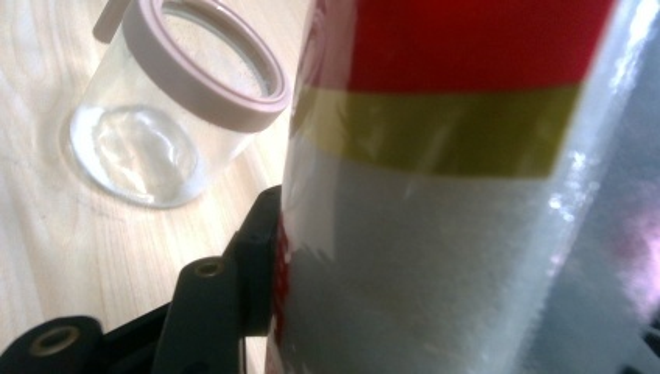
depth reading for the surface at (114, 276) = 16.2 centimeters
depth reading for the surface at (147, 306) = 16.4 centimeters
depth reading for the surface at (276, 181) = 29.2 centimeters
depth reading for the surface at (64, 41) = 21.1 centimeters
depth reading for the surface at (31, 81) = 18.2 centimeters
depth reading for the surface at (131, 80) = 14.2 centimeters
Euclidean distance the surface at (114, 276) to the surface at (184, 299) = 12.5 centimeters
the surface at (184, 299) camera range = 6.5 centimeters
